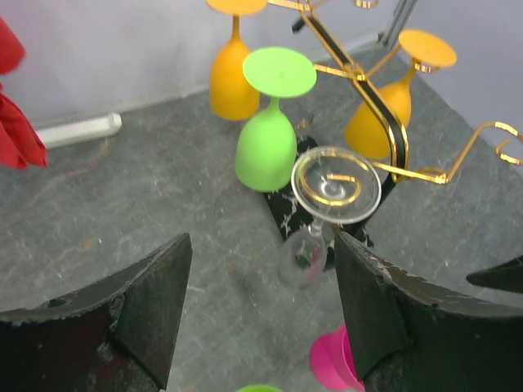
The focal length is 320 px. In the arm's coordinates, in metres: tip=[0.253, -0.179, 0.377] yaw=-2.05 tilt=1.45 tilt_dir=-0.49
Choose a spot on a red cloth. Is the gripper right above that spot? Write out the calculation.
Red cloth: at (22, 147)
Going straight down, the gripper lands at: (238, 345)
Offset right in the image ≈ -0.259 m
Offset up in the image ≈ 0.177 m
Image right, in the arm's axes = (cos(yaw), sin(yaw)) = (cos(-2.05), sin(-2.05)) = (-0.461, -0.887)
Image up, in the arm's axes = (-sin(yaw), cos(yaw)) = (0.887, -0.461)
Move = offset right × image right + offset up × image up = -0.259 × (-0.461, -0.887) + 0.177 × (0.887, -0.461) = (0.276, 0.148) m
Goal = tip + move = (0.253, -0.179) + (0.276, 0.148) = (0.529, -0.031) m
Length of the move = √(0.276² + 0.148²) = 0.313 m
Lined up (within 0.02 m)? 0.313 ≥ 0.02, so no
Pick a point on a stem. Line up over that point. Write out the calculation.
Stem: at (316, 226)
Going straight down, the gripper lands at: (238, 345)
Offset right in the image ≈ 0.065 m
Offset up in the image ≈ 0.076 m
Image right, in the arm's axes = (cos(yaw), sin(yaw)) = (cos(-2.05), sin(-2.05)) = (-0.461, -0.887)
Image up, in the arm's axes = (-sin(yaw), cos(yaw)) = (0.887, -0.461)
Move = offset right × image right + offset up × image up = 0.065 × (-0.461, -0.887) + 0.076 × (0.887, -0.461) = (0.037, -0.093) m
Goal = tip + move = (0.253, -0.179) + (0.037, -0.093) = (0.290, -0.272) m
Length of the move = √(0.037² + (-0.093)²) = 0.100 m
Lined up already (within 0.02 m)? 0.100 ≥ 0.02, so no
